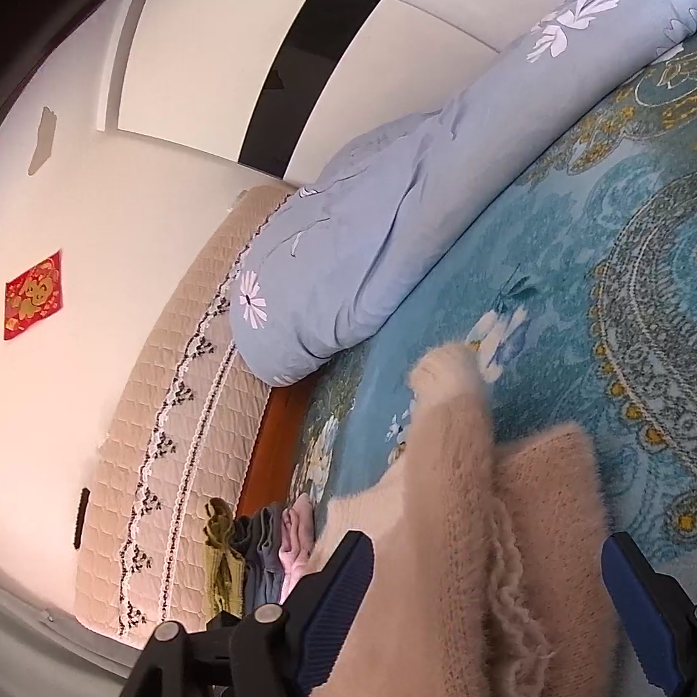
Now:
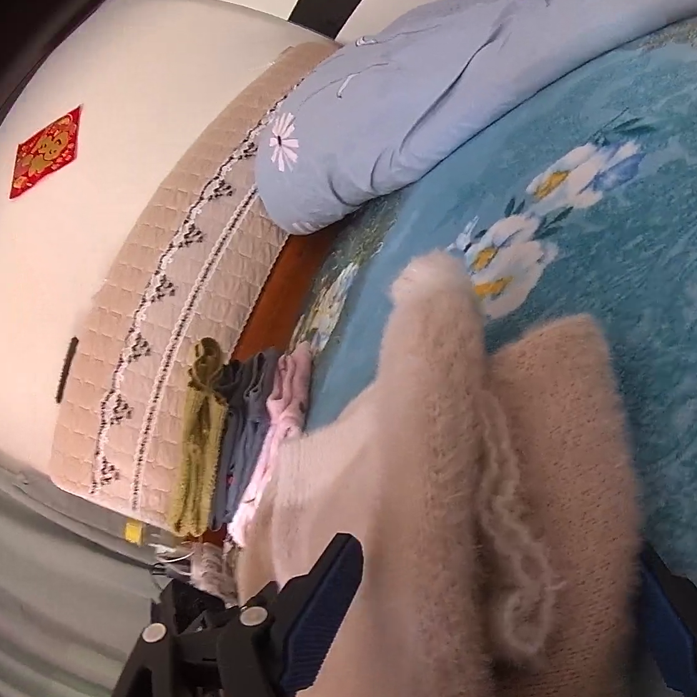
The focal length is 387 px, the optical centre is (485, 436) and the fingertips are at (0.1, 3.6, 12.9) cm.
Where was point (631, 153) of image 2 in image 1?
[521, 320]
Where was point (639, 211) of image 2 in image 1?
[526, 385]
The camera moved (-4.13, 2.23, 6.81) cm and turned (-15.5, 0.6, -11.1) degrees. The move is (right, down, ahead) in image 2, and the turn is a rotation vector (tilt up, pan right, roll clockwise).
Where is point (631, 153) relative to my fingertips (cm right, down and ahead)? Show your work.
Match in image 1: (521, 320)
Lens distortion: too large to triangulate
Depth ≈ 17.3 cm
Right of the camera ≈ 8.7 cm
Down from the camera ≈ -17.0 cm
Offset = (right, down, depth) - fingertips = (8.7, -17.0, 17.3) - (0.1, 3.6, 12.9) = (8.6, -20.6, 4.4) cm
Between the fingers? no
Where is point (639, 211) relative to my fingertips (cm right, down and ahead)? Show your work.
Match in image 1: (526, 385)
Lens distortion: too large to triangulate
Depth ≈ 15.7 cm
Right of the camera ≈ 7.7 cm
Down from the camera ≈ -11.2 cm
Offset = (right, down, depth) - fingertips = (7.7, -11.2, 15.7) - (0.1, 3.6, 12.9) = (7.6, -14.8, 2.8) cm
Between the fingers? no
